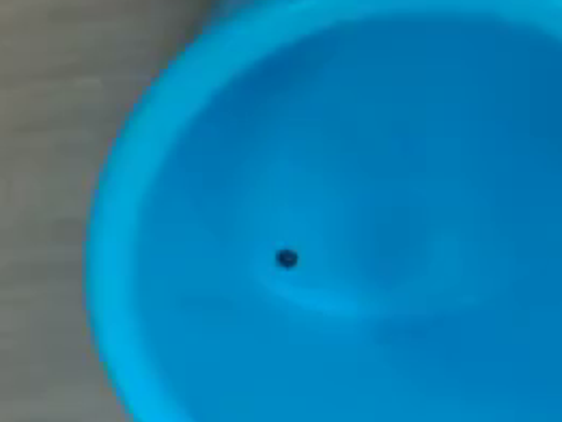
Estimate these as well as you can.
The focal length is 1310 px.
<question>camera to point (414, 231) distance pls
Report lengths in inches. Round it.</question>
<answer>11</answer>
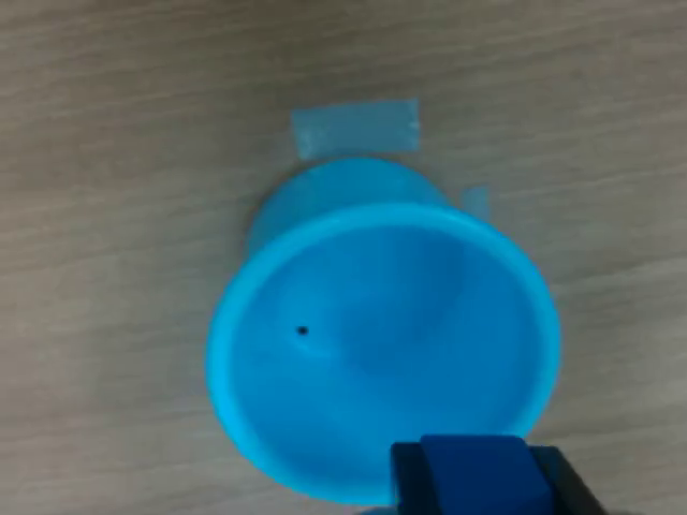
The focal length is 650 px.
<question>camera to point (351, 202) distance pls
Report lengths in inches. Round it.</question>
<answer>7</answer>
